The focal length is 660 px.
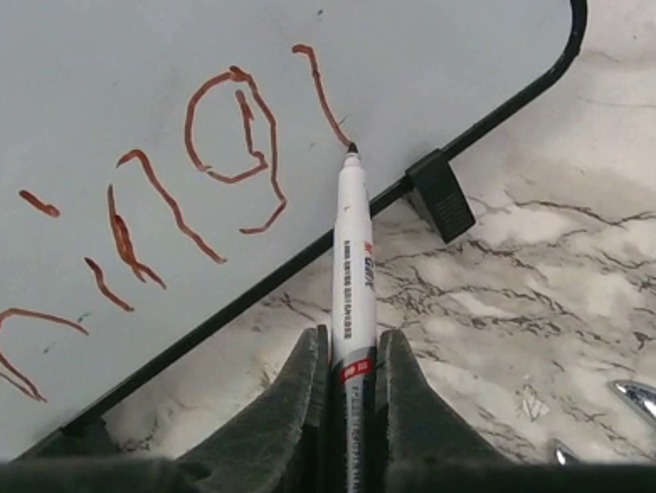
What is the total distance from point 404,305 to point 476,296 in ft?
0.083

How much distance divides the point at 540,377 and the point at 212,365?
0.114 meters

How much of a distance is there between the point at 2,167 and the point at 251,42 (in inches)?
2.60

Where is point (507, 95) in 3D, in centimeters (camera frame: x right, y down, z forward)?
(5.8, -4.9, 21.0)

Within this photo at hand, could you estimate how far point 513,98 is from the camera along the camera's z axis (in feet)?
0.695

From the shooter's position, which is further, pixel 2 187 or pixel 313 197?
pixel 313 197

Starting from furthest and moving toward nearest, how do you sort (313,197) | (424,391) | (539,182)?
1. (539,182)
2. (313,197)
3. (424,391)

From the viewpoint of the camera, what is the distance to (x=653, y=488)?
0.031 meters

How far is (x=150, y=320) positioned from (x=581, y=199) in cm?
15.1

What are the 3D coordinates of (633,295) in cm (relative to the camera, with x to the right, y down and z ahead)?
(10.4, 1.7, 21.5)

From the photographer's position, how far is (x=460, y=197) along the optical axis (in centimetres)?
20.8

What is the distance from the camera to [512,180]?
0.775 ft

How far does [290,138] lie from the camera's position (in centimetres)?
18.7

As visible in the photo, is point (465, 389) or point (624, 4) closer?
point (465, 389)

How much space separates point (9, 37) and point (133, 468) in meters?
0.136

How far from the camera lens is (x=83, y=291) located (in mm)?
186

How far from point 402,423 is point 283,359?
0.477ft

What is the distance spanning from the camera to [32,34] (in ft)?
0.500

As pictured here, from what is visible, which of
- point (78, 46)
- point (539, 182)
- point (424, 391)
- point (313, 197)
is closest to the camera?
point (424, 391)

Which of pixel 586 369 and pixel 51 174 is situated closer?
pixel 51 174

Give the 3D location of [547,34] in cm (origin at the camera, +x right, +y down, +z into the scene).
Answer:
(7.0, -6.7, 20.4)

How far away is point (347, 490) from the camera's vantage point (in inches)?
4.14

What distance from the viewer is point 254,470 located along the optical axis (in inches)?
2.96
